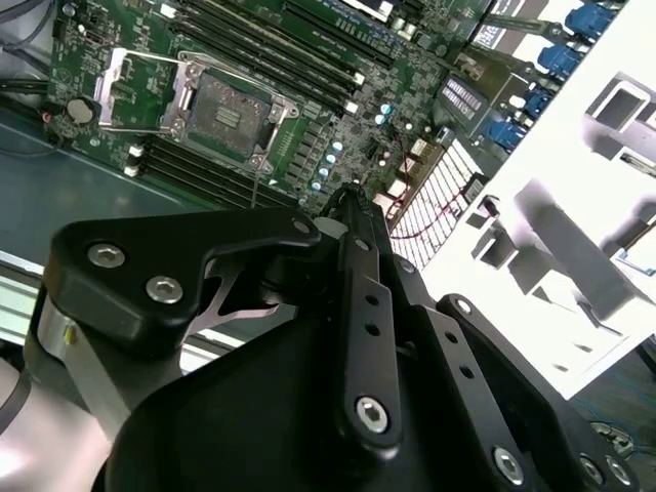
Q: Give me the depth of the point at (83, 243).
A: I'd say 8 centimeters.
Q: Distance of the motherboard socket at pixel (227, 108) from the lens?
A: The motherboard socket at pixel (227, 108) sits about 33 centimeters away.
Q: Nearer to camera: the point at (450, 179), or the point at (632, 355)?
A: The point at (450, 179), it seems.
Q: closer one? the point at (566, 456) / the point at (611, 287)
A: The point at (566, 456) is closest.
Q: Who is nearer to the camera, the point at (216, 99) or the point at (516, 291)?
A: The point at (216, 99), by the look of it.
